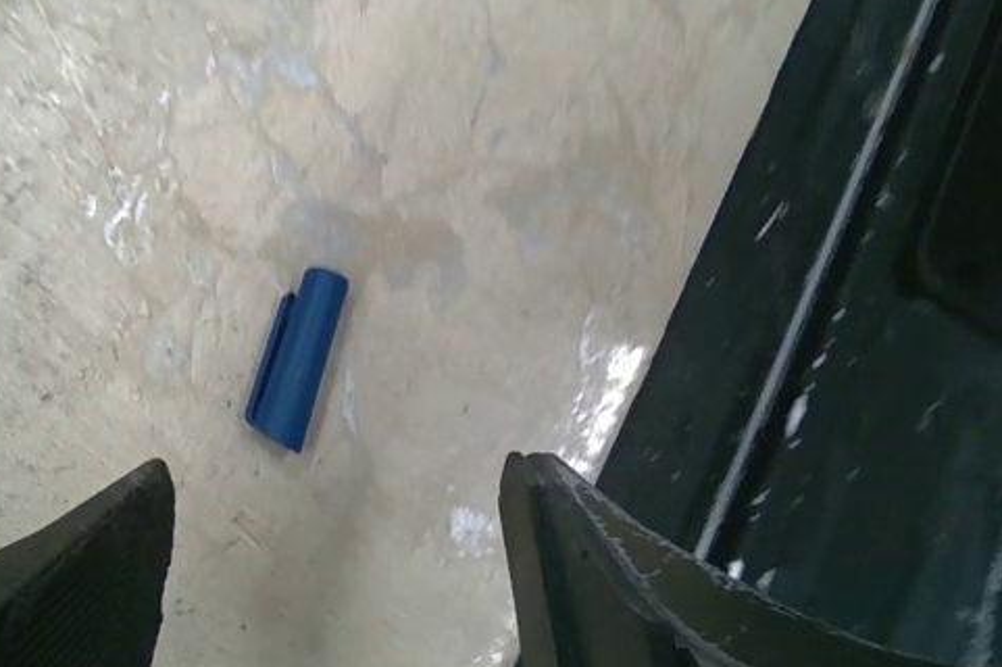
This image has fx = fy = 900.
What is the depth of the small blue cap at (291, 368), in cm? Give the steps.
Real size ≈ 4.0 cm
Edge pixels: (271, 438), (322, 268)
Apparent size = √((322 - 271)² + (438 - 268)²) = 177 px
Depth = focal length × real size / apparent size = 900 × 4.0 / 177 = 20.3 cm
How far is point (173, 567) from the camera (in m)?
0.197
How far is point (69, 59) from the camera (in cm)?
21.6
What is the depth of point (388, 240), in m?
0.220
